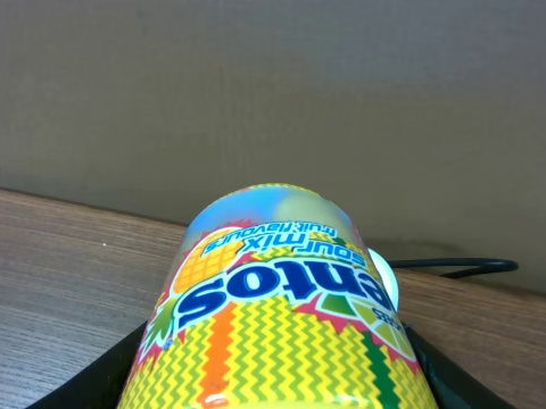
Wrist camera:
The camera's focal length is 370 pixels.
Question: I want to know how far the spot at pixel (516, 273) is from the spot at pixel (32, 176).
A: 28.0 cm
B: 18.2 cm
C: 66.3 cm
D: 43.1 cm
Answer: D

Question: Which is at a greater distance from the camera, the spot at pixel (32, 176) or the spot at pixel (352, 128)?
A: the spot at pixel (32, 176)
B: the spot at pixel (352, 128)
Answer: A

Question: i need the depth for the spot at pixel (516, 273)
A: 28.2 cm
B: 18.4 cm
Answer: A

Question: Tell me whether the spot at pixel (383, 185) is closer to the camera than the spot at pixel (510, 153).
A: Yes
B: No
Answer: B

Question: Tell me whether the spot at pixel (471, 36) is closer to the camera than the spot at pixel (65, 252).
A: Yes
B: No
Answer: A

Question: How far is the spot at pixel (383, 185) to the spot at pixel (510, 153)?
A: 24.8 cm
B: 4.3 cm
C: 13.9 cm
D: 7.7 cm
Answer: D

Question: Quick check: how far is the spot at pixel (65, 252) from the spot at pixel (471, 36)?
A: 21.4 cm
B: 32.2 cm
Answer: B

